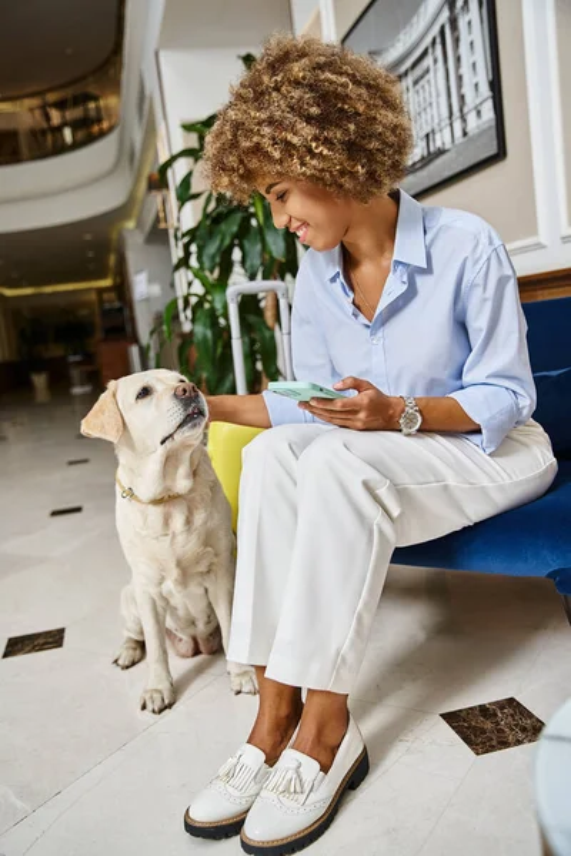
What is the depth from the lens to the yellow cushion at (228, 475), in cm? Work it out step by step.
Edge pixels: (262, 428), (234, 532)
Real span across the view ≈ 31.8 cm
Span in pixels = √((262 − 234)² + (532 − 428)²) = 108 px
Focal length ≈ 720 px
Distance from the camera = focal length × real span ÷ span in pixels = 720 × 31.8 ÷ 108 = 212.0 cm
